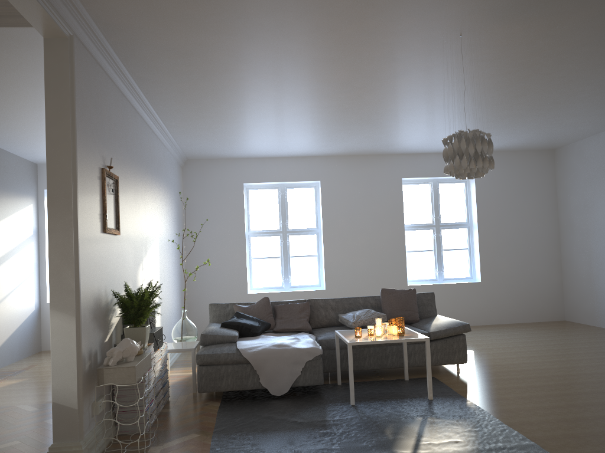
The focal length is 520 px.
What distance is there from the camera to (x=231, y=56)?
160 inches

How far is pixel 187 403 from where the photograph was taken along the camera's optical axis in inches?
176

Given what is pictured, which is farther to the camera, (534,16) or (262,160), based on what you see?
(262,160)

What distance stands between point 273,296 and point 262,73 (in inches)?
170

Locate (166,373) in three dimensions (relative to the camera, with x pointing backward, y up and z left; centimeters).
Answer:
(-460, -122, 120)

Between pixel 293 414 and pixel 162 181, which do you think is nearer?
pixel 293 414

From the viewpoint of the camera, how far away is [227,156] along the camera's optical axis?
25.9ft

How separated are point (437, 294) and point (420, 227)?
1118 mm

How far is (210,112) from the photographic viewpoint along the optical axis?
557cm

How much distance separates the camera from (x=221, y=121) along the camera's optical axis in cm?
592

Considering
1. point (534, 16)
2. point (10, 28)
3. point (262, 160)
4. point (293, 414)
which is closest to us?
point (10, 28)

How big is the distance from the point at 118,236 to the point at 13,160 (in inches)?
156

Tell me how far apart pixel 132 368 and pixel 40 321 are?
17.4ft

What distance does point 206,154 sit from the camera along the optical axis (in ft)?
25.2

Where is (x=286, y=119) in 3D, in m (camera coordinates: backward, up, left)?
(-5.97, 1.32, 0.19)

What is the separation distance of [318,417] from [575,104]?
4.52 meters

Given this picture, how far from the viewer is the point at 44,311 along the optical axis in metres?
7.78

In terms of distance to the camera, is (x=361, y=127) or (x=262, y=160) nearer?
(x=361, y=127)

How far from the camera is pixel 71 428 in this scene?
3.10 metres

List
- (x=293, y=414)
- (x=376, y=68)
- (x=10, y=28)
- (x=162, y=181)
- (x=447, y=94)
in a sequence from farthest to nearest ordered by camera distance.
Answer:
(x=162, y=181) → (x=447, y=94) → (x=376, y=68) → (x=293, y=414) → (x=10, y=28)

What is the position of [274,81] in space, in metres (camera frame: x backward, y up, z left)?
(-4.68, 1.37, 0.25)

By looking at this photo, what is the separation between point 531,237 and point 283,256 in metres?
4.02

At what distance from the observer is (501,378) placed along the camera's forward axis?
487 cm
